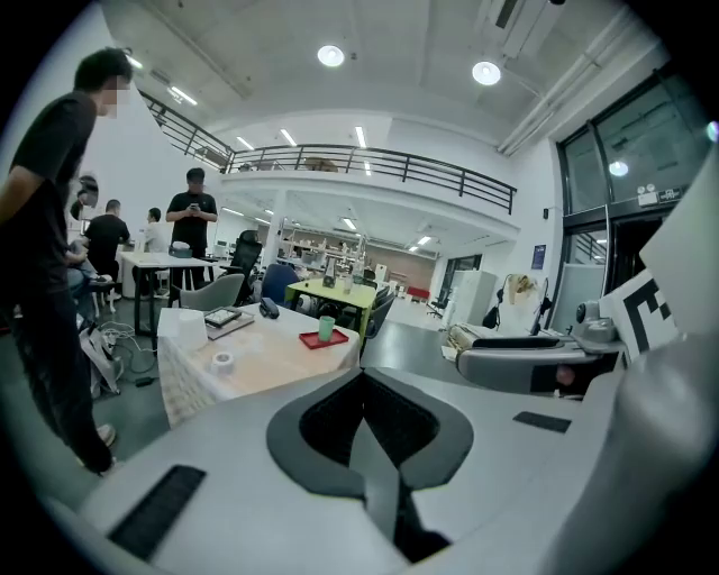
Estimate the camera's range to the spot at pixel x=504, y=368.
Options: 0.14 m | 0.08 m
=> 0.08 m
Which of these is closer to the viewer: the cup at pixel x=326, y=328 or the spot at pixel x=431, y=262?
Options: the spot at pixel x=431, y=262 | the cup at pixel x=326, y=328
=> the cup at pixel x=326, y=328
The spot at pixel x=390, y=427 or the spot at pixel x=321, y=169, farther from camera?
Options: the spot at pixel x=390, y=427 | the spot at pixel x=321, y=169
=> the spot at pixel x=321, y=169
